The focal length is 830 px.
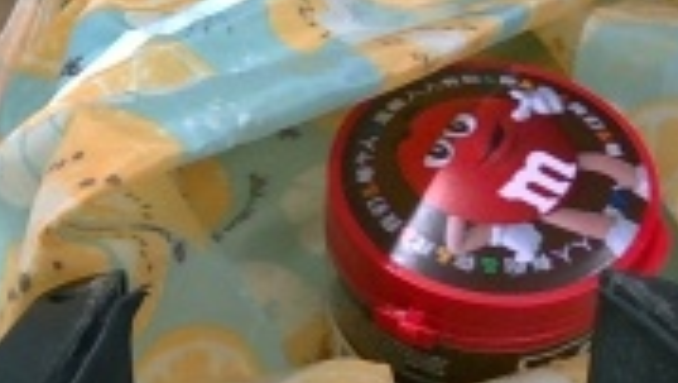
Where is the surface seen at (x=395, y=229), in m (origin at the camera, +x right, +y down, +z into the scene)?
(0.011, 0.007, 0.157)

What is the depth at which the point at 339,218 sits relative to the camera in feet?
0.528

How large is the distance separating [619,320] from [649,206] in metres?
0.072

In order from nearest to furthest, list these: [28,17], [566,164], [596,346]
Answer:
[596,346] < [566,164] < [28,17]

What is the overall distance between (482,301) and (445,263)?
1.0 centimetres

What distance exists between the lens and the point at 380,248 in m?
0.154

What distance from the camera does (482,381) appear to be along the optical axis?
0.156 metres

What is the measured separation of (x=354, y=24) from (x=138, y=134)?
7.2 cm

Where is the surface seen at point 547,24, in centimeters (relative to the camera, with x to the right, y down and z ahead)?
(5.3, -4.2, 21.9)

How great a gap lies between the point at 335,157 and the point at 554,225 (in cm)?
4.5

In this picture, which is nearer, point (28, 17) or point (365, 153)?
point (365, 153)

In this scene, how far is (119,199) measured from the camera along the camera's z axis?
14.1cm

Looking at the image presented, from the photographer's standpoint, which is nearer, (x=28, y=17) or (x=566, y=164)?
(x=566, y=164)

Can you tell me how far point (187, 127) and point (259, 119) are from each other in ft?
0.048

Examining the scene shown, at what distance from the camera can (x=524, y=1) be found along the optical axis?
21.8cm

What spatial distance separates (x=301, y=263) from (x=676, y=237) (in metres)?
0.086

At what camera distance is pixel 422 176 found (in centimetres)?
16.4

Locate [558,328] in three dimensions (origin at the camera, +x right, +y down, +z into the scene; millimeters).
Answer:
(40, 25, 150)

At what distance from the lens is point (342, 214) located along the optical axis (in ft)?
0.526

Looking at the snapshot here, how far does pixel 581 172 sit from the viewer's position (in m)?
0.163

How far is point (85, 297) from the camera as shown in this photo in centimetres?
9.4

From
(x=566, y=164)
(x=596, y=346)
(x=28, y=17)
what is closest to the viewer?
(x=596, y=346)
